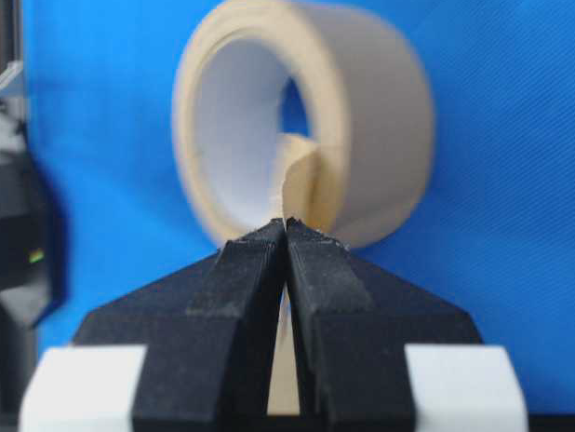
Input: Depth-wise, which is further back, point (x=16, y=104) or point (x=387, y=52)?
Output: point (x=16, y=104)
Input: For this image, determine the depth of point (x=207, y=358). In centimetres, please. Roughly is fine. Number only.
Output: 7
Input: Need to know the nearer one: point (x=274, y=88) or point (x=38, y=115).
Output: point (x=274, y=88)
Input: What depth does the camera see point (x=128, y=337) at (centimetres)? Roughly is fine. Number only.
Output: 7
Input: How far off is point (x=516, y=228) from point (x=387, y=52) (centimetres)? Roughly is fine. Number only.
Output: 8
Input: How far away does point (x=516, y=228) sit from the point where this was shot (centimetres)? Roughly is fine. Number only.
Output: 21
